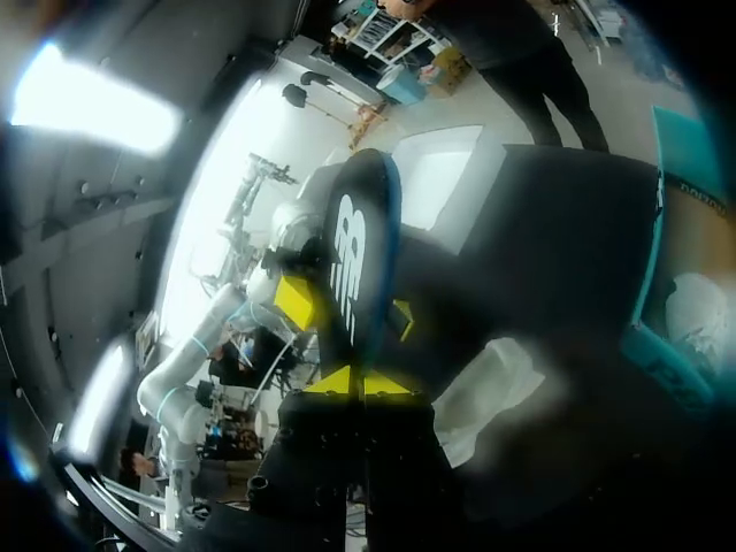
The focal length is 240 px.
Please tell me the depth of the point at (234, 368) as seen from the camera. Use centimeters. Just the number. 236.1
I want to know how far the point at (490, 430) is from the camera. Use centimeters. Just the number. 28.5
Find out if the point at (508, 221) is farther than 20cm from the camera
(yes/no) yes
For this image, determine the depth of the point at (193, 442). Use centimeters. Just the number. 40.9
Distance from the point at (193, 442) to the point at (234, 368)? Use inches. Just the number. 89.6
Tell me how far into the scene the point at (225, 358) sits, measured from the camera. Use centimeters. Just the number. 235.0
